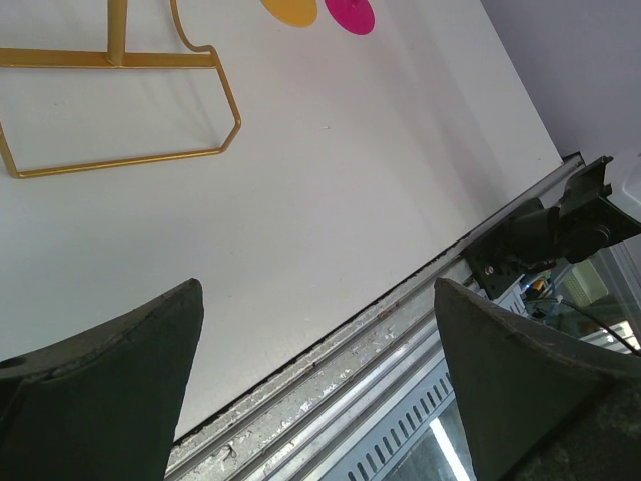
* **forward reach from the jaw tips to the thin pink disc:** 43.3 cm
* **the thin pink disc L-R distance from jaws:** right by 4.6 cm
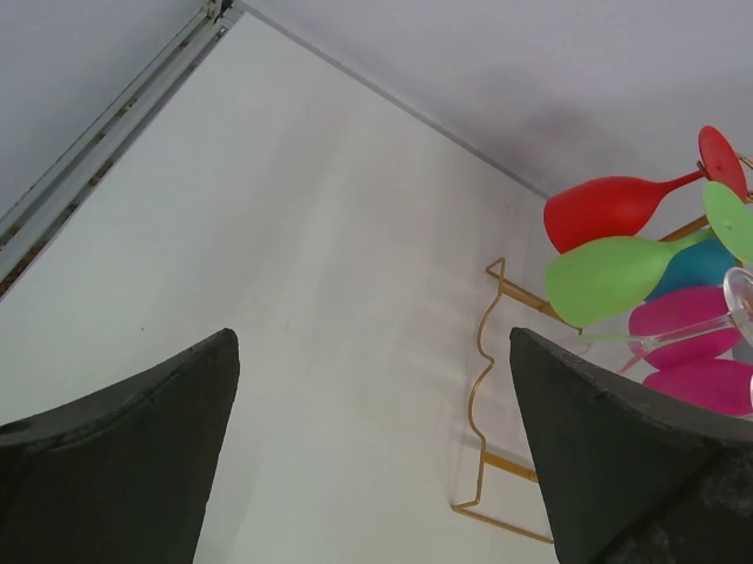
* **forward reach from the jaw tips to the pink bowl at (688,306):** 16.9 cm
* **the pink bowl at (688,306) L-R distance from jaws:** right by 28.9 cm
